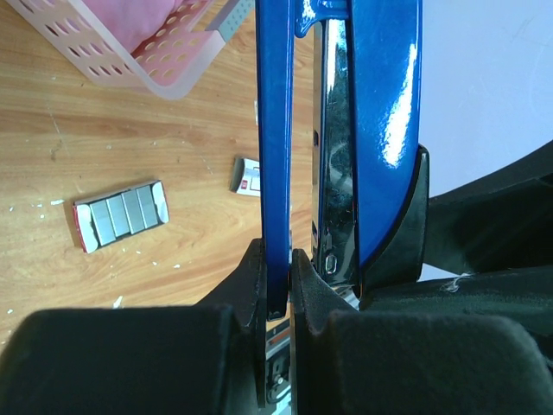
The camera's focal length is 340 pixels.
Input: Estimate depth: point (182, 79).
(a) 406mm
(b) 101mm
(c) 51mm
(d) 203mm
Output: d
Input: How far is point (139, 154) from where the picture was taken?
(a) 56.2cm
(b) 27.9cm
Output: b
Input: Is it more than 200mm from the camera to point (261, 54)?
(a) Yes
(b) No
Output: b
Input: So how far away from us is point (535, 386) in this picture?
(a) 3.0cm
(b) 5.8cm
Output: a
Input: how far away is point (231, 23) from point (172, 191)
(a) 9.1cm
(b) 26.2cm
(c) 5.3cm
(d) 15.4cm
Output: d
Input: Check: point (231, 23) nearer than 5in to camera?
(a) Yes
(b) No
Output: b
